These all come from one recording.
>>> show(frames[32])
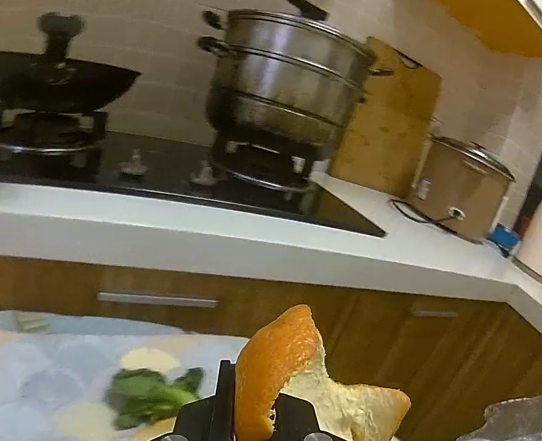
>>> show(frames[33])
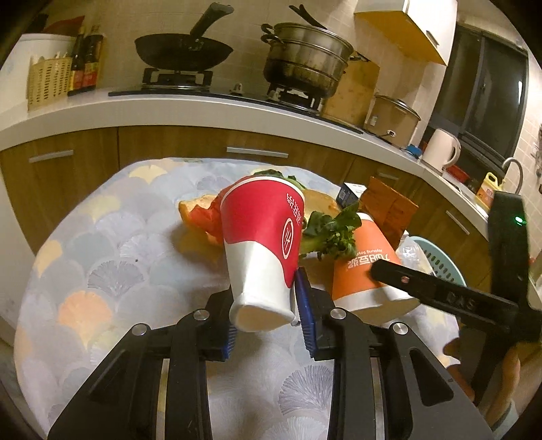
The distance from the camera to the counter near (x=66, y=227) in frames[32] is 338 mm.
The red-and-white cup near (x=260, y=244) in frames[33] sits 84 mm from the camera.
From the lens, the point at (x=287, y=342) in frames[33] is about 152 mm away.
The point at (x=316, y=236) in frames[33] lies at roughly 191 mm from the camera.
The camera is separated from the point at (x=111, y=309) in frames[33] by 122 mm.
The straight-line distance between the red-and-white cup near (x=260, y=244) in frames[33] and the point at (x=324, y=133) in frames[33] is 450 mm.
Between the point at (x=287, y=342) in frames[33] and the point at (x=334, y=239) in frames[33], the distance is 100 mm.
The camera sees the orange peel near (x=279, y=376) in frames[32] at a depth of 99 mm.
